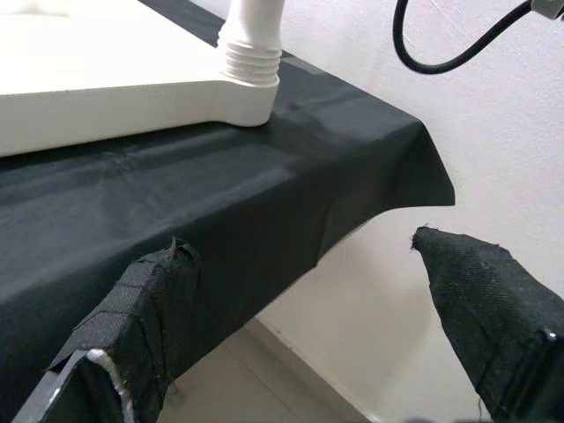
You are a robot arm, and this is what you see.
**Question:** What's the depth of the point at 43,185 in this frame?
**Answer:** 184 mm

**Question:** Give me the depth of the point at 356,134.
**Answer:** 341 mm

**Question:** Range to the point at 288,136?
**Answer:** 302 mm

**Question:** Depth reading at the point at 103,305?
**Answer:** 70 mm

**Question:** Can you tell how far the point at 63,301 is from the camera?
**Answer:** 144 mm

**Question:** In the actual world, the point at 356,134 is how far from the point at 43,185?
**Answer:** 259 mm

